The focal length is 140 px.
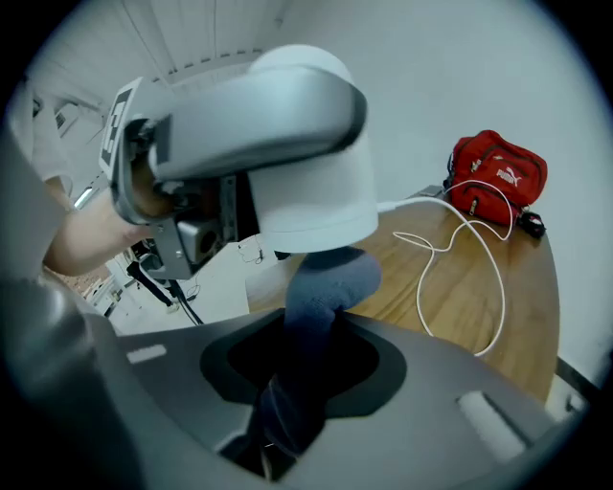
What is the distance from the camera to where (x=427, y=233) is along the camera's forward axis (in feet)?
1.125

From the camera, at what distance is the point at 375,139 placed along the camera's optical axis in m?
0.811

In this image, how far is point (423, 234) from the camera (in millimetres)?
341

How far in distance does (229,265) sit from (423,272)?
2.246m

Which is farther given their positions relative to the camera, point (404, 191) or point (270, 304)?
point (404, 191)

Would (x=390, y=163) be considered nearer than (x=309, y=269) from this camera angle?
No

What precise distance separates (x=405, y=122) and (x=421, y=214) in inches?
23.44

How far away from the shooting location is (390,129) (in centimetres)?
68.1

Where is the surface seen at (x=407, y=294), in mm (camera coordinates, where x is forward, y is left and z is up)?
(223, -181, -96)

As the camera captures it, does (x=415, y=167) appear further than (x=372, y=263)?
Yes

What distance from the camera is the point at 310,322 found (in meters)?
0.064

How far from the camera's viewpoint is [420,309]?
0.190m

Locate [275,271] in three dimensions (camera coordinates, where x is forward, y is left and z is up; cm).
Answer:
(39.5, 8.8, -8.5)

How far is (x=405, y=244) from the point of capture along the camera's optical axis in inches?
13.19

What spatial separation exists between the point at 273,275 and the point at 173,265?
287mm

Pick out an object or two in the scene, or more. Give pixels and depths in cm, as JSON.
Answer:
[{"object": "dark blue cloth", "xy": [320, 287], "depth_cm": 7.1}]

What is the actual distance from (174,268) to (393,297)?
312 mm

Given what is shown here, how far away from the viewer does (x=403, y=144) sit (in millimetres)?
663
